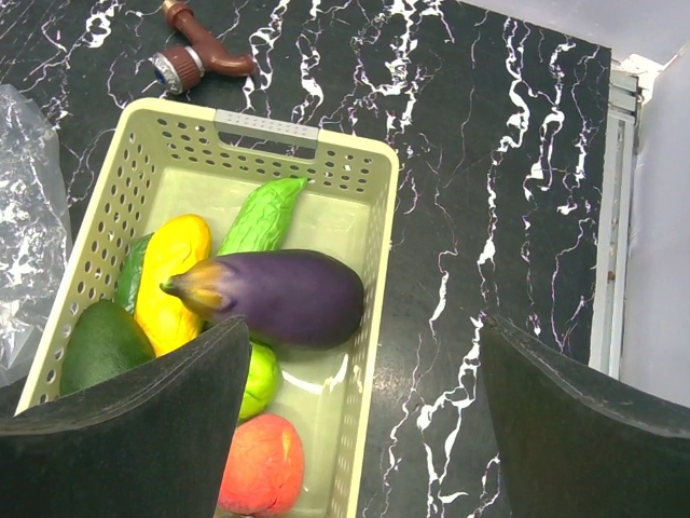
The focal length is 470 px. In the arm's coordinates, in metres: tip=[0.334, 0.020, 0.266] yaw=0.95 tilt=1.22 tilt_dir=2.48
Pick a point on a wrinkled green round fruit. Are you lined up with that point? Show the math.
Wrinkled green round fruit: pixel (262, 385)
Where the gripper would land if lowered straight down: (323, 390)
Offset right in the image ≈ -0.045 m
Offset up in the image ≈ -0.003 m
Image right, in the arm's axes = (cos(yaw), sin(yaw)) = (cos(0.95), sin(0.95)) = (0.582, 0.813)
Image up, in the arm's axes = (-sin(yaw), cos(yaw)) = (-0.813, 0.582)
Move = offset right * image right + offset up * image up = -0.045 * (0.582, 0.813) + (-0.003) * (-0.813, 0.582) = (-0.024, -0.038) m
New position = tip + move = (0.334, 0.020) + (-0.024, -0.038) = (0.310, -0.018) m
Length of the move = sqrt((-0.024)^2 + (-0.038)^2) = 0.045 m
Lined up (within 0.02 m)? 0.045 >= 0.02, so no
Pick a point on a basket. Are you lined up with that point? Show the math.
Basket: pixel (173, 173)
Where the gripper would land if lowered straight down: (323, 390)
Offset right in the image ≈ -0.140 m
Offset up in the image ≈ 0.186 m
Image right, in the arm's axes = (cos(yaw), sin(yaw)) = (cos(0.95), sin(0.95)) = (0.582, 0.813)
Image up, in the arm's axes = (-sin(yaw), cos(yaw)) = (-0.813, 0.582)
Move = offset right * image right + offset up * image up = -0.140 * (0.582, 0.813) + 0.186 * (-0.813, 0.582) = (-0.233, -0.006) m
New position = tip + move = (0.334, 0.020) + (-0.233, -0.006) = (0.101, 0.014) m
Length of the move = sqrt((-0.233)^2 + (-0.006)^2) = 0.233 m
Lined up (within 0.02 m)? 0.233 >= 0.02, so no
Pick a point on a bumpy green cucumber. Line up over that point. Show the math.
Bumpy green cucumber: pixel (256, 234)
Where the gripper would land if lowered straight down: (323, 390)
Offset right in the image ≈ -0.058 m
Offset up in the image ≈ 0.114 m
Image right, in the arm's axes = (cos(yaw), sin(yaw)) = (cos(0.95), sin(0.95)) = (0.582, 0.813)
Image up, in the arm's axes = (-sin(yaw), cos(yaw)) = (-0.813, 0.582)
Move = offset right * image right + offset up * image up = -0.058 * (0.582, 0.813) + 0.114 * (-0.813, 0.582) = (-0.126, 0.019) m
New position = tip + move = (0.334, 0.020) + (-0.126, 0.019) = (0.208, 0.039) m
Length of the move = sqrt((-0.126)^2 + 0.019^2) = 0.127 m
Lined up before the move (within 0.02 m)? 0.127 >= 0.02, so no
